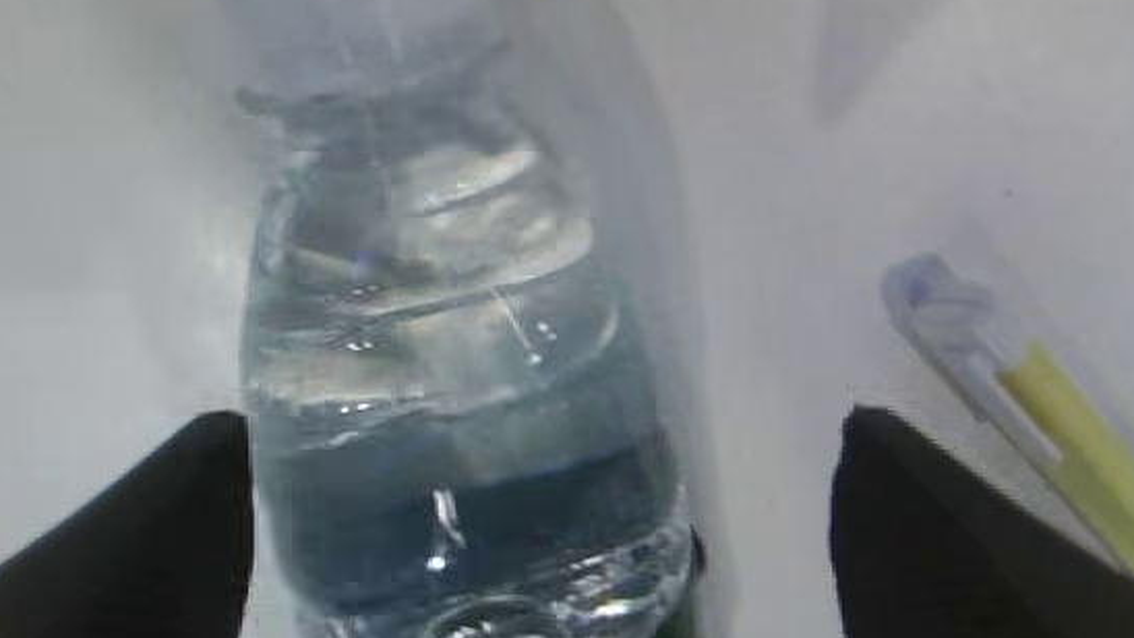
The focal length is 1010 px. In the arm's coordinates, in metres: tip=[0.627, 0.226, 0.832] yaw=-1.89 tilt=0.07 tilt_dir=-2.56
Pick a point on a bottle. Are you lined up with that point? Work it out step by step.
Bottle: pixel (452, 293)
Where the gripper would land: (529, 340)
Offset right in the picture ≈ -0.011 m
Offset up in the picture ≈ 0.008 m
Picture right, in the arm's axes = (cos(yaw), sin(yaw)) = (cos(-1.89), sin(-1.89)) = (-0.314, -0.949)
Picture up, in the arm's axes = (-sin(yaw), cos(yaw)) = (0.949, -0.314)
Move = offset right · picture right + offset up · picture up = -0.011 · (-0.314, -0.949) + 0.008 · (0.949, -0.314) = (0.011, 0.008) m
Target = tip + move = (0.627, 0.226) + (0.011, 0.008) = (0.638, 0.234) m
Distance to move = √(0.011² + 0.008²) = 0.014 m
Lined up (within 0.02 m)? 0.014 < 0.02, so yes
